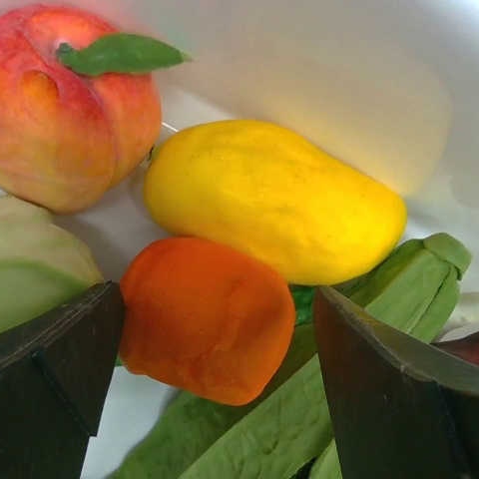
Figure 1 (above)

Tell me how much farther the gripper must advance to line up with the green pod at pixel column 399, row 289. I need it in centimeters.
2.5

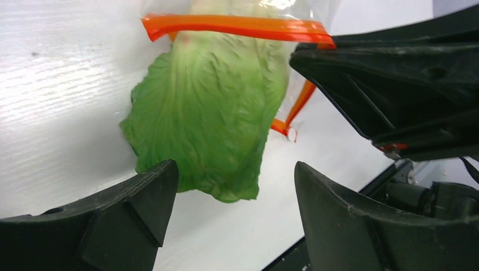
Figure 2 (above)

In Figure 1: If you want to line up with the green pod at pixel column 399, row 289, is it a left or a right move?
right

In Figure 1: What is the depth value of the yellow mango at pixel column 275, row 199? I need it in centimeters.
16.9

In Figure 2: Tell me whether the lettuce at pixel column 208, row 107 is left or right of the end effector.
left

